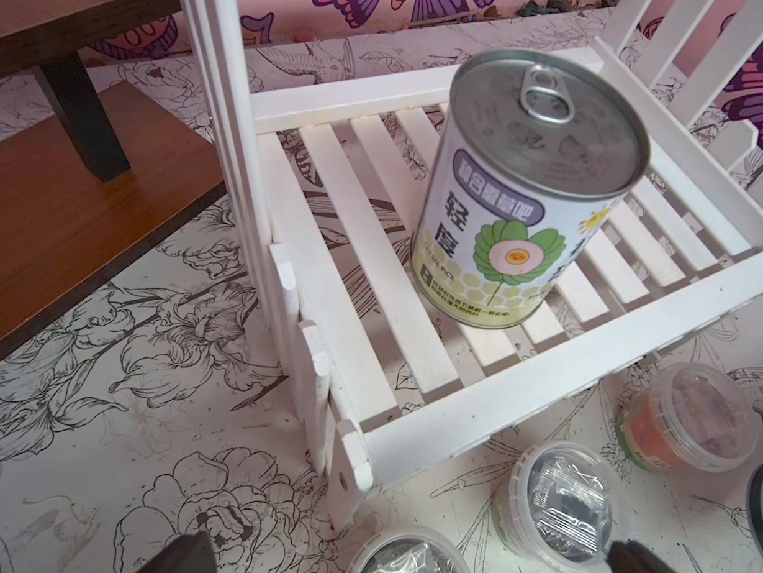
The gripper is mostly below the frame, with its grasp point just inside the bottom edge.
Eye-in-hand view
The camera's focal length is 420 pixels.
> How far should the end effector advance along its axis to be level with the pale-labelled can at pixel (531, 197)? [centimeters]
7.5cm.
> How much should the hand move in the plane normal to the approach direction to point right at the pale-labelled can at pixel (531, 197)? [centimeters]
Right: 3.8cm; up: 6.2cm.
